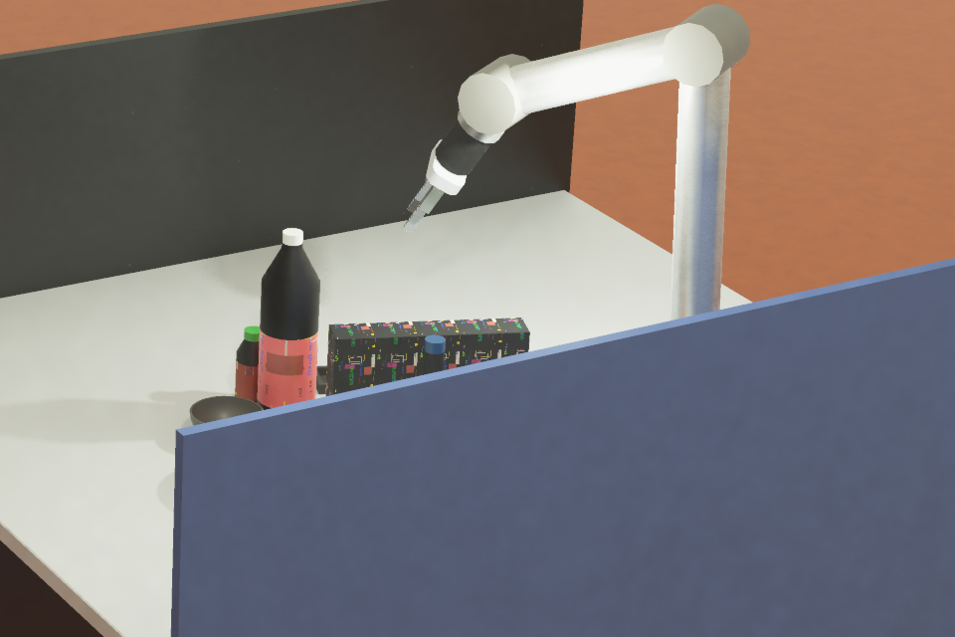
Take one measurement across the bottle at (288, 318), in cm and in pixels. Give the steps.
Actual size ≈ 8.7 cm
Opposite edges: (260, 318), (318, 320)
Size in pixels = √((318 − 260)² + (320 − 318)²) = 58 px
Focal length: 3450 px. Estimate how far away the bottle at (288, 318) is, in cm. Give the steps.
Distance = focal length × actual size / size in pixels = 3450 × 8.7 / 58 = 517.5 cm
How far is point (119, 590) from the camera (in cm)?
471.7
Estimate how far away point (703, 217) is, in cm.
514.7
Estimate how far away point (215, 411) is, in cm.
519.9
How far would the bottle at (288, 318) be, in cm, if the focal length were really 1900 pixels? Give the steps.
Distance = focal length × actual size / size in pixels = 1900 × 8.7 / 58 = 285.0 cm
